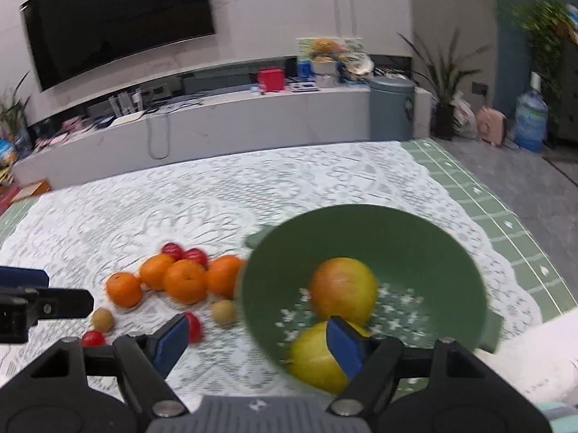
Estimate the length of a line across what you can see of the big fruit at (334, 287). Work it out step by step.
Actual span ≈ 6.1 cm
Edges: (309, 284), (377, 294)
Apparent span = √((377 − 309)² + (294 − 284)²) = 69 px
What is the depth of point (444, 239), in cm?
24.1
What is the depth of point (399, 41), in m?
1.42
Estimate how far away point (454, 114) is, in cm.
150.6
